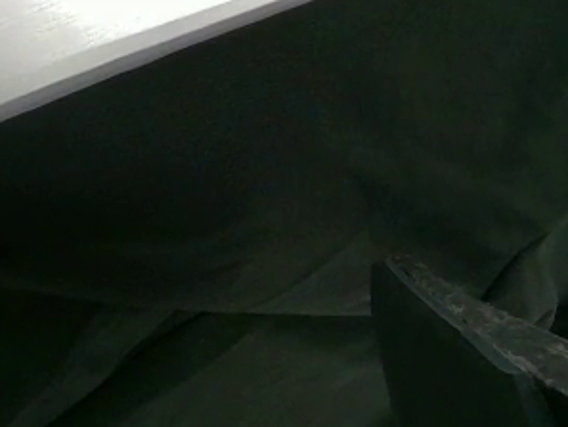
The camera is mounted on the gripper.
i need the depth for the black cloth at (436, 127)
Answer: about 8.2 in
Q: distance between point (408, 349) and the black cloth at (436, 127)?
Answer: about 3.7 in
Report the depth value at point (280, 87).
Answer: about 6.4 in
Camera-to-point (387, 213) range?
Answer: about 8.3 in
